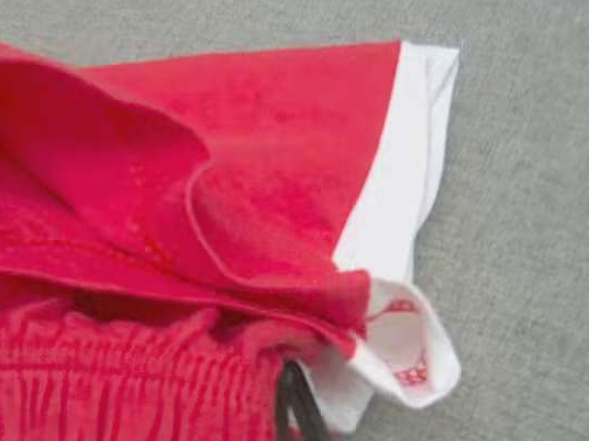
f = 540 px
The range from the camera to the spot at x=420, y=166 is 0.15 meters.
Between the spot at x=503, y=127 and the spot at x=488, y=233, the object deeper in the scene is the spot at x=503, y=127.
From where the picture was taken, the spot at x=558, y=439 is about 0.11 meters away.
Going straight from the spot at x=274, y=192 to the spot at x=569, y=276 covers 0.08 meters.
